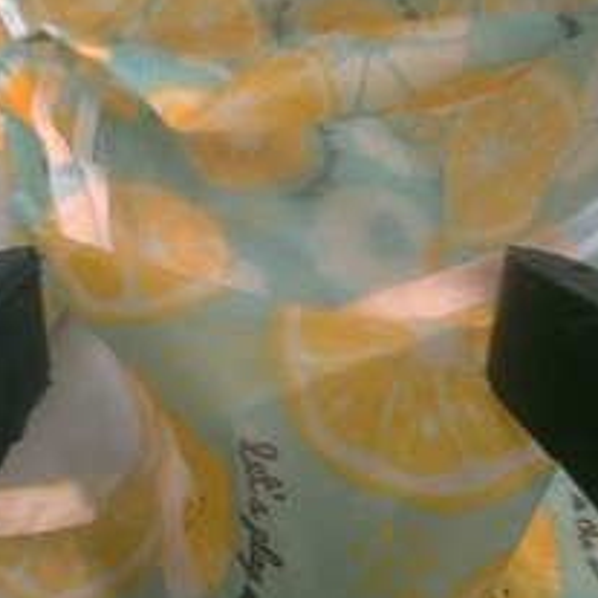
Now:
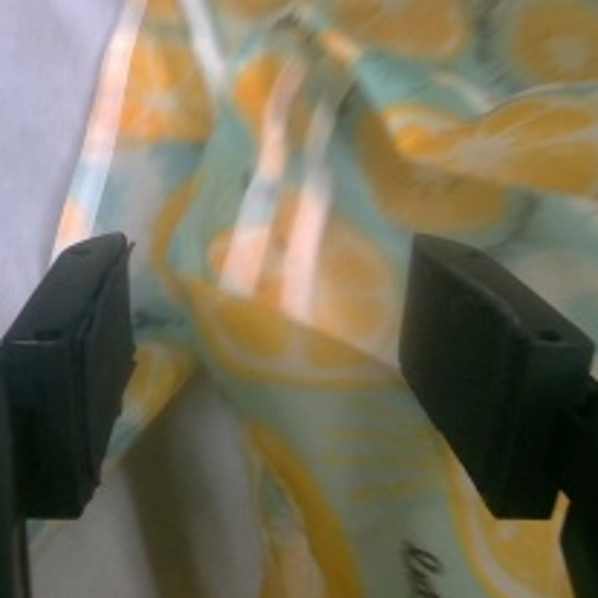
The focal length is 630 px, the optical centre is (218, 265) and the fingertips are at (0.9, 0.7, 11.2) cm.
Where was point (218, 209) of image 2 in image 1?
[38, 186]
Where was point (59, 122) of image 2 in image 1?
out of view
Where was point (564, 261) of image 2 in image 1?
[364, 193]
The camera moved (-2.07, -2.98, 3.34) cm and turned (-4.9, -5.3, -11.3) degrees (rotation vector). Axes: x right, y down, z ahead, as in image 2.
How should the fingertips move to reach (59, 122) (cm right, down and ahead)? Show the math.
Match in image 1: out of view, so can't triangulate
Depth ≈ 15.8 cm
Right of the camera = (x − centre x) × depth / focal length = (59 − 218) × 15.8 / 630 = -4.0 cm
Down from the camera = (y − centre y) × depth / focal length = (122 − 265) × 15.8 / 630 = -3.6 cm
Offset = (right, down, depth) − fingertips = (-4.0, -3.6, 15.8) − (0.9, 0.7, 11.2) = (-4.9, -4.3, 4.6) cm
If I closed now, would that point be between the fingertips? no
